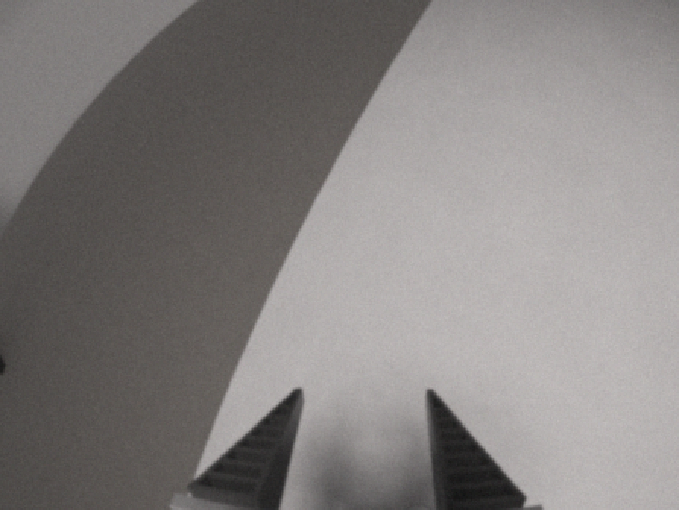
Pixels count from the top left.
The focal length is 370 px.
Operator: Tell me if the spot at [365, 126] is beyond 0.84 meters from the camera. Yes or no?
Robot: no
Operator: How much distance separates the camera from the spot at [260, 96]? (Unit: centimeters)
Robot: 207.4 centimeters
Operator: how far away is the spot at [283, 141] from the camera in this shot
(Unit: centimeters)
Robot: 177.1 centimeters
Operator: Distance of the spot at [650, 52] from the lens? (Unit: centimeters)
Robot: 32.8 centimeters
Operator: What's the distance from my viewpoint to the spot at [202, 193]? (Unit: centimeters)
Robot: 178.2 centimeters
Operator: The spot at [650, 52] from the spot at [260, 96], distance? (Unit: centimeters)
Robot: 208.2 centimeters
